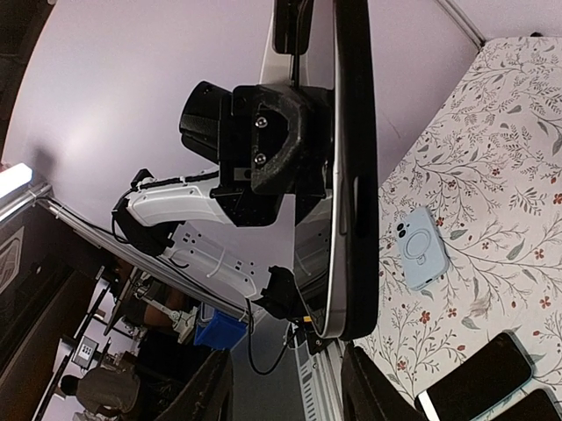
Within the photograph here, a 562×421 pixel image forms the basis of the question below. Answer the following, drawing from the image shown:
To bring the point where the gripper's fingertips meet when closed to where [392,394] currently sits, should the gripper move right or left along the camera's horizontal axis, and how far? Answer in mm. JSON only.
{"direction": "right", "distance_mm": 25}

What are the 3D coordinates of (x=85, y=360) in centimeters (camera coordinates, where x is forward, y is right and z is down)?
(266.0, -229.3, 176.7)

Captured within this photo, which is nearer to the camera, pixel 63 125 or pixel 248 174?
pixel 248 174

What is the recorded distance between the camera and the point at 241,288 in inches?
21.04

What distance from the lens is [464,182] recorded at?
0.440m

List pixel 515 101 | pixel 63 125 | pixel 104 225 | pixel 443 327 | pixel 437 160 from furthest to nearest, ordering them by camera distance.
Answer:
pixel 104 225 → pixel 63 125 → pixel 437 160 → pixel 515 101 → pixel 443 327

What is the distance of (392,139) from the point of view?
0.699 metres

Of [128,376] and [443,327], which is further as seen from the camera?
[128,376]

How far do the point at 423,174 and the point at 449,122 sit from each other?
13.6 cm

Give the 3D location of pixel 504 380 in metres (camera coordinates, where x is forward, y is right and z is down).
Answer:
(0.222, 0.237, 0.182)

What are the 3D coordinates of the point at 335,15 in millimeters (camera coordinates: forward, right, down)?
(78, 17, -60)

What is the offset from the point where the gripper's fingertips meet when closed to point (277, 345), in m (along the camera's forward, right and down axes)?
(0.576, -0.014, 0.274)

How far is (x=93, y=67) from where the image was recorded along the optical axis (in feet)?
1.814

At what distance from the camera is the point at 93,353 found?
2781mm

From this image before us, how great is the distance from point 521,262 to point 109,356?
148.77 inches

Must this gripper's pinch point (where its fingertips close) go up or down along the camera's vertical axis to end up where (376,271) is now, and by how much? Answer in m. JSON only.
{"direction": "up", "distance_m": 0.032}

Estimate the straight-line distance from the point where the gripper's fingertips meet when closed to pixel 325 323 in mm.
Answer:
19

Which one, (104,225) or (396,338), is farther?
(104,225)

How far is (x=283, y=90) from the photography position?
147 millimetres

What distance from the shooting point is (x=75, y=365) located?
2.619 meters

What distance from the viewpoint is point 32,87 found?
54.2 centimetres

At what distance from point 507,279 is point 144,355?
3.876 m

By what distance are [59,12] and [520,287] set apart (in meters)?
1.026

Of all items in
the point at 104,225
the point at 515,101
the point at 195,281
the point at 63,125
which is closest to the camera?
the point at 515,101

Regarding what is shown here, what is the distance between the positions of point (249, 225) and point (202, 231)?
1.516 ft

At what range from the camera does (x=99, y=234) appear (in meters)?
0.709

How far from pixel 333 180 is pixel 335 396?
471 mm
